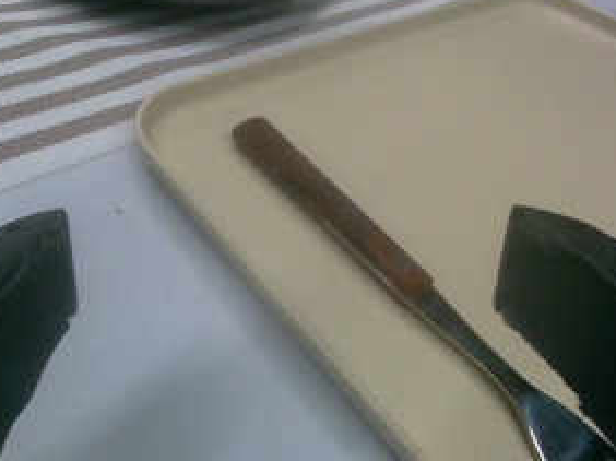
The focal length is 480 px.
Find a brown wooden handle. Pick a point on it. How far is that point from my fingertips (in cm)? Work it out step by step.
Where the fingertips would meet: pixel (278, 230), depth ~ 11.4 cm
Brown wooden handle: pixel (263, 143), depth ~ 19.6 cm
Forward = object depth - fingertip depth = 19.6 - 11.4 = 8.2 cm
Right of the fingertips ~ 0.1 cm
Down from the fingertips ~ -3.1 cm
Total distance = sqrt(forward**2 + right**2 + down**2) = sqrt(8.2**2 + 0.1**2 + (-3.1)**2) = 8.8 cm
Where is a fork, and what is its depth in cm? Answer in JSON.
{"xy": [560, 435], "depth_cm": 13.5}
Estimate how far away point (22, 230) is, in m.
0.08
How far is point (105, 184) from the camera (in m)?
0.18
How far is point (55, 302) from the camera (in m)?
0.08
